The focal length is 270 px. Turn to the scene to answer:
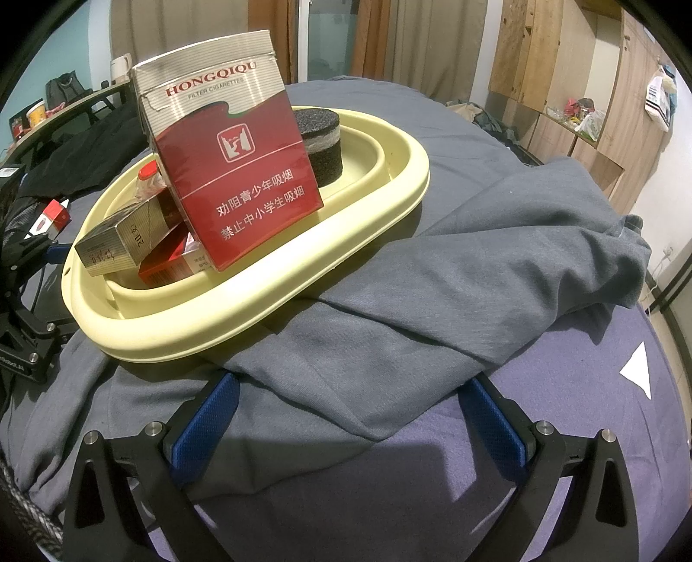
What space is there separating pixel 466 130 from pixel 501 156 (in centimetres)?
8.9

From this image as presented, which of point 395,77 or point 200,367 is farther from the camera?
point 395,77

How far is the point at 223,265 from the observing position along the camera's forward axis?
10.9 centimetres

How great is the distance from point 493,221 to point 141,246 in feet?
0.65

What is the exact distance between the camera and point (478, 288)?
11.6 centimetres

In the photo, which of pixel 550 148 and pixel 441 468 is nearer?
pixel 441 468

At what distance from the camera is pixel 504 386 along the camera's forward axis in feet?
0.41

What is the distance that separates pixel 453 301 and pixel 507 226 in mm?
69

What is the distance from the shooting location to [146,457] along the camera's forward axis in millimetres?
52

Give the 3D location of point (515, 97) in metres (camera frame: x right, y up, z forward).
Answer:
(1.153, 1.366, 1.172)

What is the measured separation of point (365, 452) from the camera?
0.11 metres

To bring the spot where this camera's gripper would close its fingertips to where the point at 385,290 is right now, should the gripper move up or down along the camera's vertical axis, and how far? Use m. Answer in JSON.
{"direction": "up", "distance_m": 0.041}

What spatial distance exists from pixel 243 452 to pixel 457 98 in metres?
2.16

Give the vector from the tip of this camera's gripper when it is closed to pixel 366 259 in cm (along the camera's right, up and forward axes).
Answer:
(1.0, 5.7, 1.0)

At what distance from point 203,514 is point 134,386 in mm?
75

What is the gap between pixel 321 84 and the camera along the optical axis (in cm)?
50.6

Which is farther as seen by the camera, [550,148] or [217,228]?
[550,148]

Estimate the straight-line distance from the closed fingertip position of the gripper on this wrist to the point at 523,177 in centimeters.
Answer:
17.8

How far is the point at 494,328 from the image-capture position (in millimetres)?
109

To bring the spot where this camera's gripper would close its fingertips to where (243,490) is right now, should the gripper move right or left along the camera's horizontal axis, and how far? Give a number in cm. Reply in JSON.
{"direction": "left", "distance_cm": 4.4}

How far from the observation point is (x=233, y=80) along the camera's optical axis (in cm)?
7.9

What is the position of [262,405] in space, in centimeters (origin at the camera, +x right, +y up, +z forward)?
(-3.5, -4.6, 10.9)

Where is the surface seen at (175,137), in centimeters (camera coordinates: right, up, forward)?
(-6.5, 6.2, 7.6)

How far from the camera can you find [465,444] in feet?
0.35

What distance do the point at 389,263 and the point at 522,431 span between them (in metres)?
0.10
